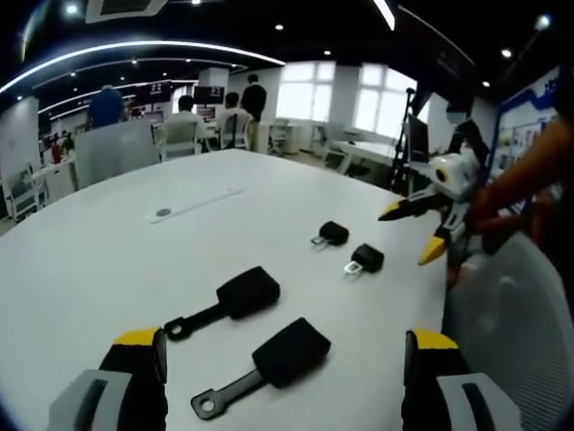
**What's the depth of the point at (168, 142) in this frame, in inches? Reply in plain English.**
In camera coordinates, the point at (168, 142) has a depth of 84.3 in.

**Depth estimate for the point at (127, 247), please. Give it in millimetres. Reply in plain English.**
The point at (127, 247) lies at roughly 326 mm from the camera.

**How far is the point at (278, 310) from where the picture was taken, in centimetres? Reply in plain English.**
From where the picture was taken, the point at (278, 310) is about 25.7 cm away.

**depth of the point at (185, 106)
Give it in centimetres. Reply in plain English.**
In camera coordinates, the point at (185, 106) has a depth of 227.0 cm.

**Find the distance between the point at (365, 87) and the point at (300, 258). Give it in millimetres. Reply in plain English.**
The vector from the point at (365, 87) to the point at (300, 258) has a length of 4581 mm.

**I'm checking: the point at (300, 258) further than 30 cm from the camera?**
Yes

